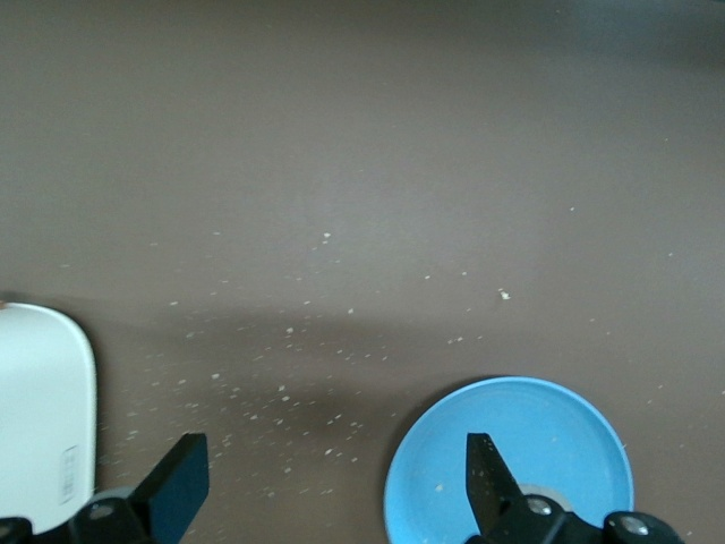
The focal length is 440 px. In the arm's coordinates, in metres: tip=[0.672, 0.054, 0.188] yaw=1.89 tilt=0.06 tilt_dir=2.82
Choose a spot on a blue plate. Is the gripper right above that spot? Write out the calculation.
Blue plate: at (557, 444)
Spot straight below the gripper: (345, 343)
Offset right in the image ≈ 0.174 m
Offset up in the image ≈ -0.088 m
Image right, in the arm's axes = (cos(yaw), sin(yaw)) = (cos(1.89), sin(1.89)) = (-0.314, 0.949)
Image up, in the arm's axes = (-sin(yaw), cos(yaw)) = (-0.949, -0.314)
Move = offset right × image right + offset up × image up = 0.174 × (-0.314, 0.949) + (-0.088) × (-0.949, -0.314) = (0.029, 0.193) m
Target = tip + move = (0.672, 0.054) + (0.029, 0.193) = (0.701, 0.247) m
Distance to move = √(0.029² + 0.193²) = 0.195 m
Lined up (within 0.02 m)? 0.195 ≥ 0.02, so no
